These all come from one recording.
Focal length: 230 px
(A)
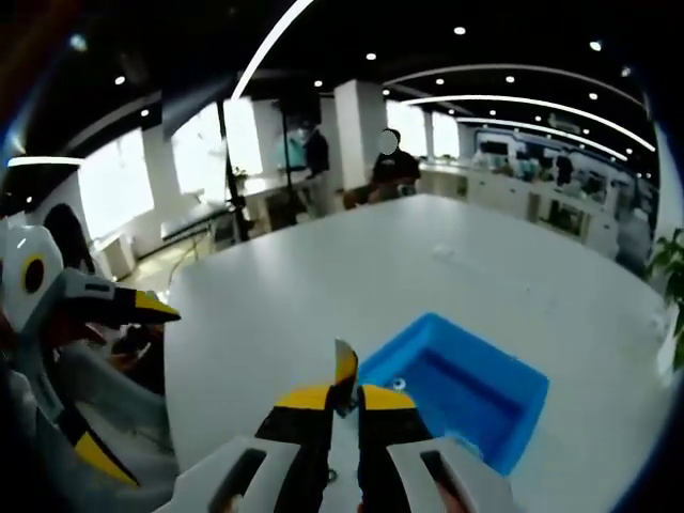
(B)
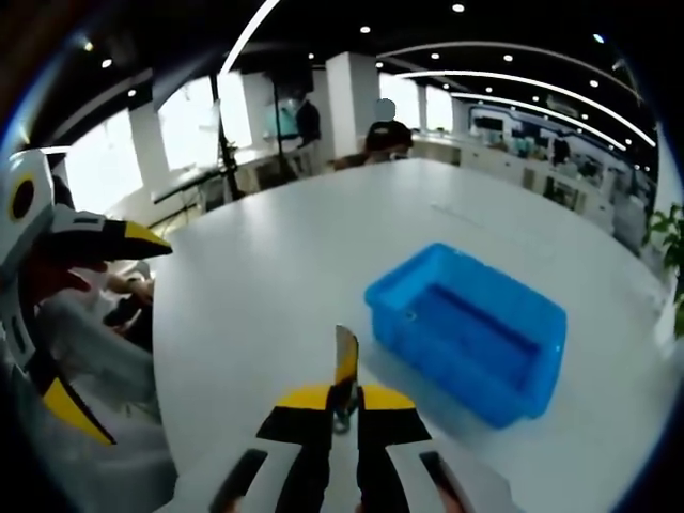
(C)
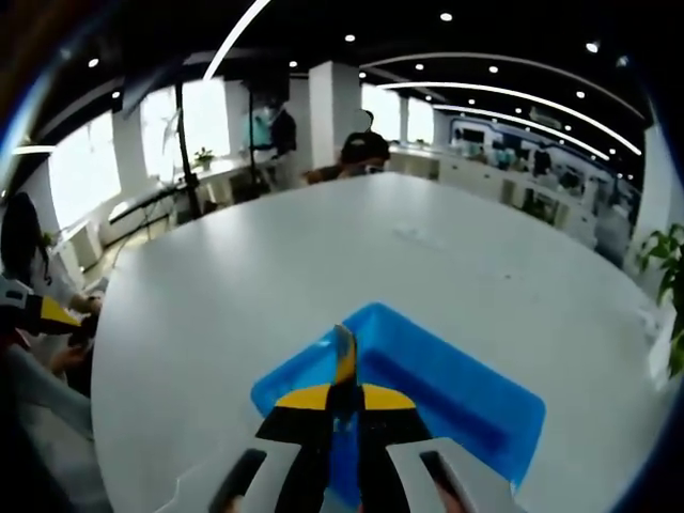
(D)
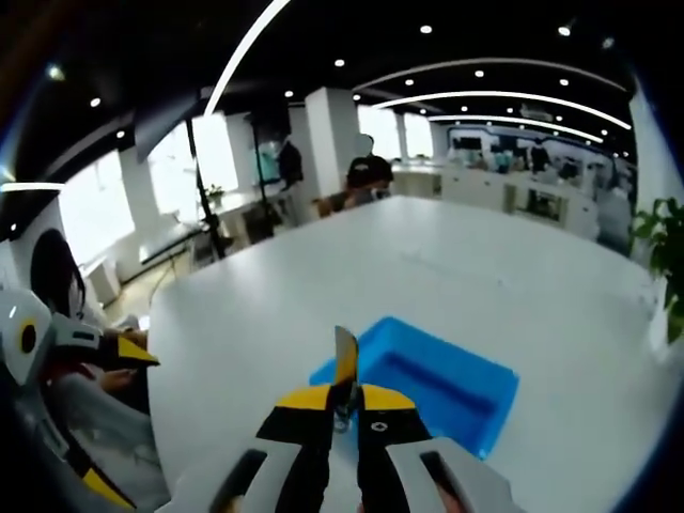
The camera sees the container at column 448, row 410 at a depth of 0.6 ft.
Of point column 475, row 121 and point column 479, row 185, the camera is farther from point column 475, row 121.
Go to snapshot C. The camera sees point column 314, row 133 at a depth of 11.2 ft.
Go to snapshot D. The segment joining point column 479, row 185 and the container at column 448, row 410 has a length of 8.1 ft.
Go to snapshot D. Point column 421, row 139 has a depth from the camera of 16.1 ft.
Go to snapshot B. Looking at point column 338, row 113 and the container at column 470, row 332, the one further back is point column 338, row 113.
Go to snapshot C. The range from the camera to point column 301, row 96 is 10.9 ft.
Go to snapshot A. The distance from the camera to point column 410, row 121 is 13.8 ft.
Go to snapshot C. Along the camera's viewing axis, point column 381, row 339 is 0.6 ft out.
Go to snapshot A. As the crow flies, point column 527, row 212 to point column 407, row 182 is 4.5 ft.
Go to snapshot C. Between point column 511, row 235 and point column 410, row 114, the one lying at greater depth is point column 410, row 114.
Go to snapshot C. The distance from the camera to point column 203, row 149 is 7.2 ft.
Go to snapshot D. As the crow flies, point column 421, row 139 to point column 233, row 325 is 20.3 ft.
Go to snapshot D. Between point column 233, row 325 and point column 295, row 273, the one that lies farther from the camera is point column 295, row 273.
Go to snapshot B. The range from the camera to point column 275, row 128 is 5.2 ft.
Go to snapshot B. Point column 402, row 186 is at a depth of 2.0 ft.
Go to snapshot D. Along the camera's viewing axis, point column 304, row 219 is 8.1 ft out.
